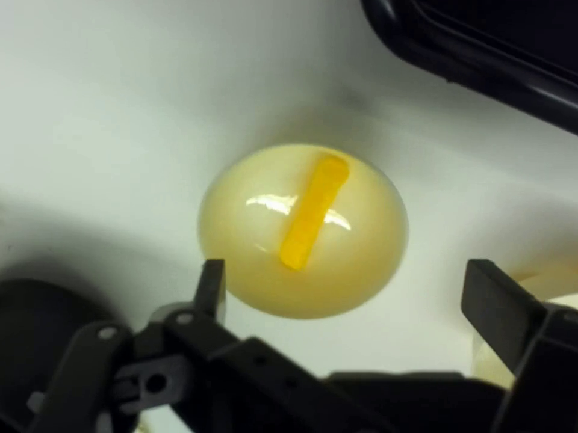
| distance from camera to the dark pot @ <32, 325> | 20.7 centimetres |
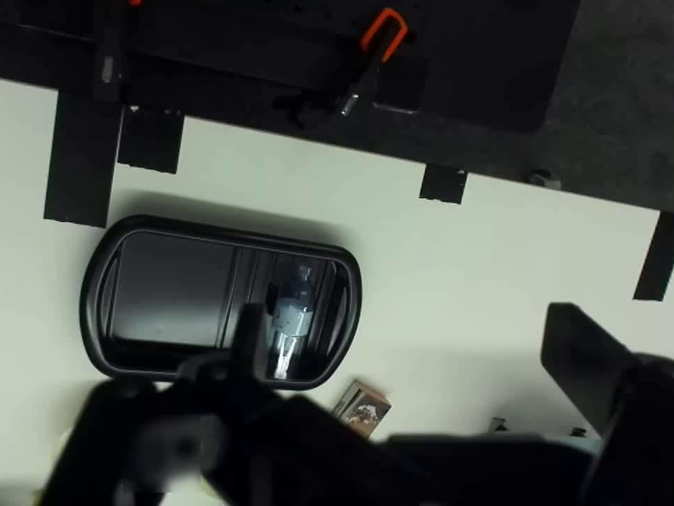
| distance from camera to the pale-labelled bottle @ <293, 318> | 47.9 centimetres |
